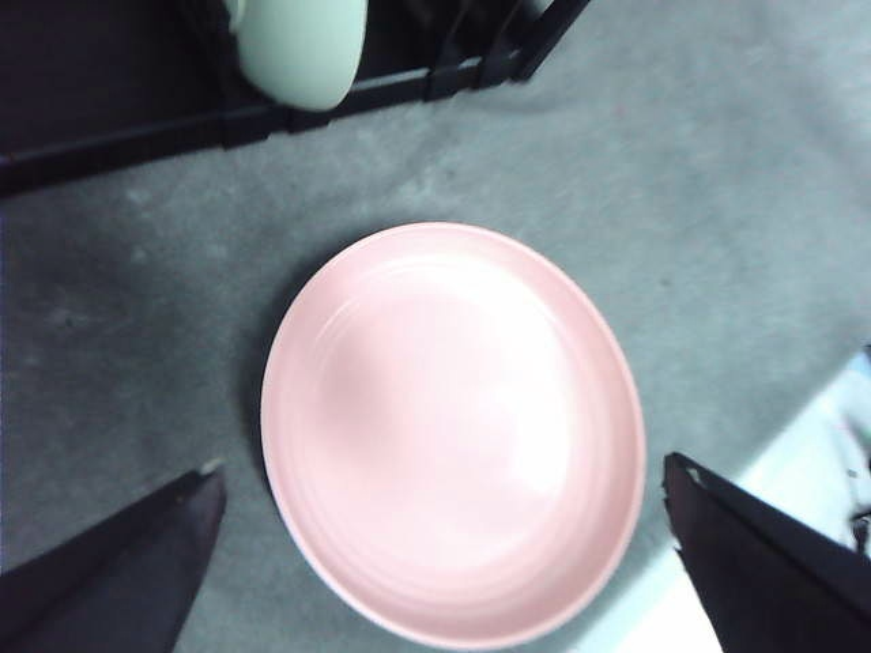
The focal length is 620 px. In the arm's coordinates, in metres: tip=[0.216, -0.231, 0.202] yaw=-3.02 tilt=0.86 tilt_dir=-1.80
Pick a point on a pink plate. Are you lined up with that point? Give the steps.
Pink plate: pixel (452, 414)
Spot straight below the gripper: (308, 550)
Gap right in the image: about 0.071 m
Gap up in the image: about 0.070 m
Image right, in the arm's axes = (cos(yaw), sin(yaw)) = (cos(-3.02), sin(-3.02)) = (-0.993, -0.121)
Image up, in the arm's axes = (-sin(yaw), cos(yaw)) = (0.121, -0.993)
Move = gap right * image right + gap up * image up = 0.071 * (-0.993, -0.121) + 0.070 * (0.121, -0.993) = (-0.062, -0.078) m
Target = tip + move = (0.216, -0.231) + (-0.062, -0.078) = (0.154, -0.309) m
Distance to move = sqrt((-0.062)^2 + (-0.078)^2) = 0.100 m
Lined up (within 0.02 m)? 0.100 >= 0.02, so no
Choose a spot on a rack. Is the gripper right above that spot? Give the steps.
Rack: pixel (119, 82)
Spot straight below the gripper: (308, 550)
Gap right in the image: about -0.112 m
Gap up in the image: about 0.215 m
Image right, in the arm's axes = (cos(yaw), sin(yaw)) = (cos(-3.02), sin(-3.02)) = (-0.993, -0.121)
Image up, in the arm's axes = (-sin(yaw), cos(yaw)) = (0.121, -0.993)
Move = gap right * image right + gap up * image up = -0.112 * (-0.993, -0.121) + 0.215 * (0.121, -0.993) = (0.137, -0.200) m
Target = tip + move = (0.216, -0.231) + (0.137, -0.200) = (0.353, -0.431) m
Distance to move = sqrt(0.137^2 + (-0.200)^2) = 0.242 m
Lined up (within 0.02 m)? 0.242 >= 0.02, so no
